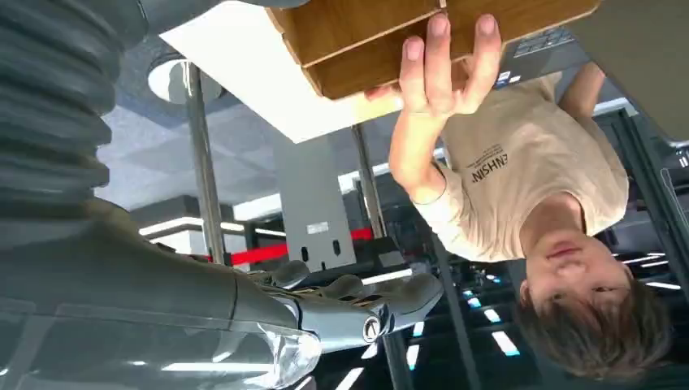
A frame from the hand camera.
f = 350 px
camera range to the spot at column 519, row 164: 73.5 centimetres
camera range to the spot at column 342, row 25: 25.6 centimetres
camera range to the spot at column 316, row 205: 110.3 centimetres
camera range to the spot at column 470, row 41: 25.3 centimetres
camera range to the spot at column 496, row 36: 23.5 centimetres
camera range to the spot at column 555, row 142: 72.7 centimetres
